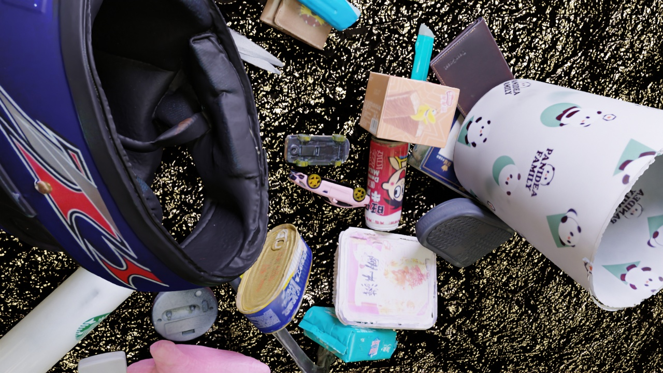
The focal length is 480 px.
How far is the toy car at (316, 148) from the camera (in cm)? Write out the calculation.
Endpoints: (284, 150), (349, 150)
True size ≈ 8.7 cm
Apparent size = 349 - 284 = 65 px
Distance from the camera = focal length * true size / apparent size = 480 * 8.7 / 65 = 64.2 cm
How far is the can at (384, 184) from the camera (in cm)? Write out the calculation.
Endpoints: (390, 140), (380, 230)
True size ≈ 13.1 cm
Apparent size = sqrt((390 - 380)^2 + (230 - 140)^2) = 91 px
Distance from the camera = focal length * true size / apparent size = 480 * 13.1 / 91 = 69.1 cm
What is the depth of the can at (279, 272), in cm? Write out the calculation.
Endpoints: (303, 239), (252, 323)
True size ≈ 12.8 cm
Apparent size = sqrt((303 - 252)^2 + (323 - 239)^2) = 98 px
Distance from the camera = focal length * true size / apparent size = 480 * 12.8 / 98 = 62.7 cm
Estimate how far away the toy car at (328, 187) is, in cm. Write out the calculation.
Endpoints: (288, 178), (369, 202)
True size ≈ 11.5 cm
Apparent size = sqrt((369 - 288)^2 + (202 - 178)^2) = 84 px
Distance from the camera = focal length * true size / apparent size = 480 * 11.5 / 84 = 65.7 cm
